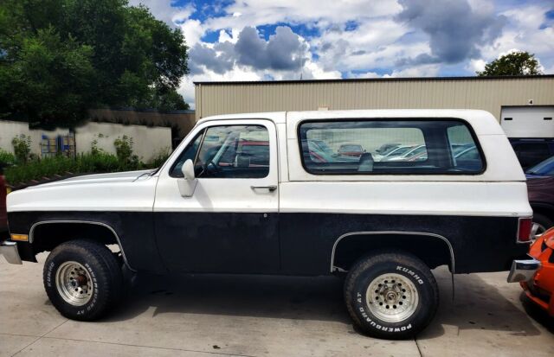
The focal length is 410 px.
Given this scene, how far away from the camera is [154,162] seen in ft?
64.1

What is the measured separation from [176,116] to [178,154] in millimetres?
24876

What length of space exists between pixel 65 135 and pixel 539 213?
15.8 metres

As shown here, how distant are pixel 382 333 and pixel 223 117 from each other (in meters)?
2.40

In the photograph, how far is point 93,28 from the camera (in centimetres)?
2128

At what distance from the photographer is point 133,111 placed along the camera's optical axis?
2239 centimetres

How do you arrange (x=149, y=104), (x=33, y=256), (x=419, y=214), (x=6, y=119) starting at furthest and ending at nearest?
(x=149, y=104), (x=6, y=119), (x=33, y=256), (x=419, y=214)

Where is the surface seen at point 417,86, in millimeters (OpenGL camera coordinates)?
(7077, 4660, -20625)

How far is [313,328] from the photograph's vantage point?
12.7 ft

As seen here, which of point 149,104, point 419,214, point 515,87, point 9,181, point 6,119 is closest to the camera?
point 419,214

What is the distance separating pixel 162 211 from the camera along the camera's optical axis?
3.74 meters

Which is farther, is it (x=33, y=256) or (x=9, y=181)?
(x=9, y=181)

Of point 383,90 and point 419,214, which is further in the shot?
point 383,90

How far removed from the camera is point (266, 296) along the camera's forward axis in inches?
184

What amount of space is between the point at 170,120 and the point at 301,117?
24251mm

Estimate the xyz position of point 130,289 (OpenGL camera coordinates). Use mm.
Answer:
(-1708, -1290, -4773)

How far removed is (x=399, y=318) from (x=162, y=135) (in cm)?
1991

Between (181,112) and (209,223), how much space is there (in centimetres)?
2549

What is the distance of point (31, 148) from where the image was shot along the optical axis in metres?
14.5

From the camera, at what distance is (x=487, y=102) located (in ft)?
68.3

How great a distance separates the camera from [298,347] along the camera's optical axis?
3512 mm

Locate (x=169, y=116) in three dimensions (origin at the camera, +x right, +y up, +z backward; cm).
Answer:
(-709, 410, -2695)

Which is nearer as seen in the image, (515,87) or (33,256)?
(33,256)
